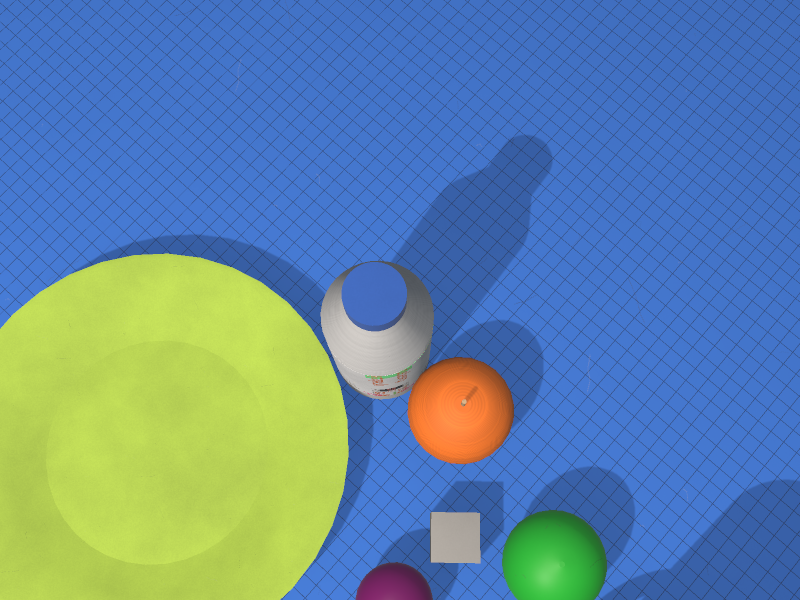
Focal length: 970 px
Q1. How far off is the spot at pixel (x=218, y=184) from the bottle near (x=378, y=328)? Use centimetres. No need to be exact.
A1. 22 cm

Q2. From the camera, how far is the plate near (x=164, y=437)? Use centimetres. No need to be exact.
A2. 57 cm

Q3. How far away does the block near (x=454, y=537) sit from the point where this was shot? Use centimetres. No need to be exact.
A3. 54 cm

